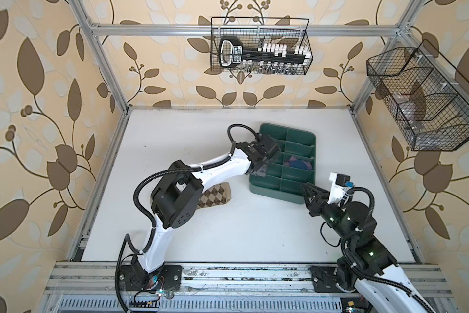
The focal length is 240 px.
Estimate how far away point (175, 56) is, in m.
1.033
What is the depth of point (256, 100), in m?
1.238
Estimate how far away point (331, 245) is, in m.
0.683
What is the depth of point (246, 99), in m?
1.233
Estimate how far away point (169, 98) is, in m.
1.212
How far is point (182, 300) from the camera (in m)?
0.717
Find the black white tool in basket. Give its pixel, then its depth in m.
(267, 58), 0.840 m
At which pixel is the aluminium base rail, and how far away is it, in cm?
(75, 287), 74.0 cm
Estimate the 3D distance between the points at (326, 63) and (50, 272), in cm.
127.6
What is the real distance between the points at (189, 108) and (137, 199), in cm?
79.2
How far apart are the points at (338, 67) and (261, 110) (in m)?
0.393
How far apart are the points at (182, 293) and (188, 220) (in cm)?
32.5
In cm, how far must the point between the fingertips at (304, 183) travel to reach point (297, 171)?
14.1
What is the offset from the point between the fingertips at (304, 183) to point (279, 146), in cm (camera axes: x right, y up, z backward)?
-9.0, 12.1, 3.8
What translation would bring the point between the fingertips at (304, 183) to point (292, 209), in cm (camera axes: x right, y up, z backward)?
-0.8, -11.9, -11.3
